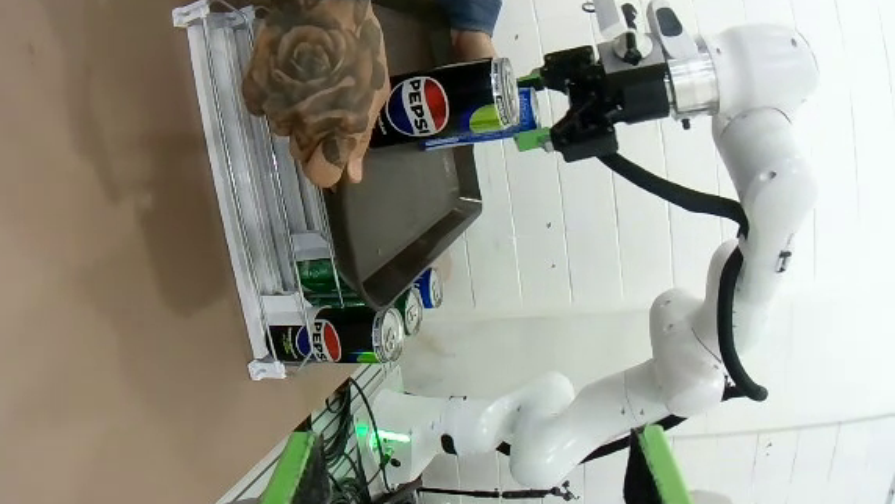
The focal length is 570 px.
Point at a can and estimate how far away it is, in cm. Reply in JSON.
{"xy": [340, 335], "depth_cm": 53.3}
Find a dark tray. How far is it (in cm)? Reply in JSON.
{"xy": [416, 199], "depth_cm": 62.3}
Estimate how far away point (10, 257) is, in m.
0.33
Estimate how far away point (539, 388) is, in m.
1.01
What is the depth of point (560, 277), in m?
1.97
